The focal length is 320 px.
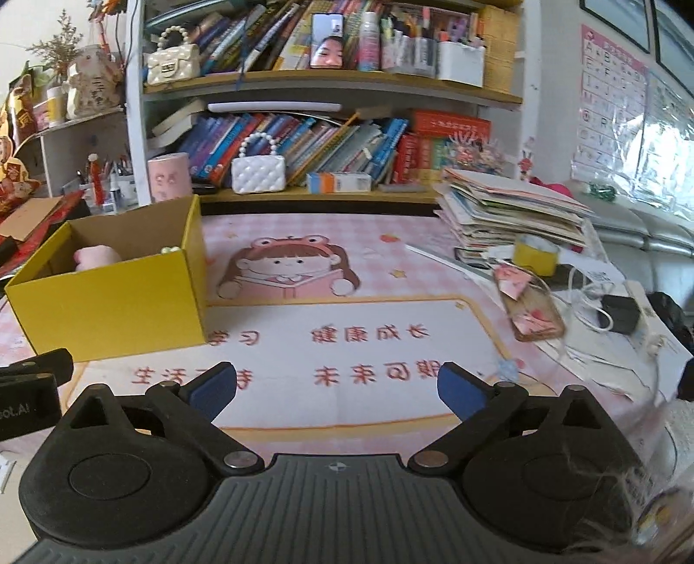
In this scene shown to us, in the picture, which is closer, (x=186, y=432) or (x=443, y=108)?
(x=186, y=432)

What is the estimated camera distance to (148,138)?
63.8 cm

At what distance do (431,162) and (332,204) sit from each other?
1.050ft

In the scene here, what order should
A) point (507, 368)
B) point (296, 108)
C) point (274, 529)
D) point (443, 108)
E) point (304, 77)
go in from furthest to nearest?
point (443, 108)
point (296, 108)
point (304, 77)
point (507, 368)
point (274, 529)

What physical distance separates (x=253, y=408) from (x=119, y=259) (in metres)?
0.319

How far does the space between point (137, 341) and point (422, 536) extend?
36.4cm

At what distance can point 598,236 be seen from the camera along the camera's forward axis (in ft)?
2.811

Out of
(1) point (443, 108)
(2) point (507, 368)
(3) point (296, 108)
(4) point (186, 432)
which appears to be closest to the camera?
(4) point (186, 432)

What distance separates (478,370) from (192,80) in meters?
0.775

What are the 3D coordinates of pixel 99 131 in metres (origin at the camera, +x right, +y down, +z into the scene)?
(-0.835, -0.555, 0.814)

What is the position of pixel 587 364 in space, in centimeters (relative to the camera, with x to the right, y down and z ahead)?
(32.2, 9.7, 31.4)

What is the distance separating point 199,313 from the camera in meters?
0.328

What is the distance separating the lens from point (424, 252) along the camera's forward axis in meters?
0.559

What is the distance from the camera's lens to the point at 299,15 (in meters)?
0.555

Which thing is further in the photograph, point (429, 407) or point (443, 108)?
point (443, 108)

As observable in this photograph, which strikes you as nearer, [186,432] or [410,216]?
[186,432]

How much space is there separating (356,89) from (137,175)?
0.591 meters

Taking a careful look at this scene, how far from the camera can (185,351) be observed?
0.336 m

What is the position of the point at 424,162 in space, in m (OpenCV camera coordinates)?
(0.242, -0.347, 0.820)

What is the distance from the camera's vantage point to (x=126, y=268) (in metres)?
0.268

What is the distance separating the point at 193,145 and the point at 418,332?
2.318 ft

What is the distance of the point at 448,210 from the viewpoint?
0.661 meters

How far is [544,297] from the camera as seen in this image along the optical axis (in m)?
0.418
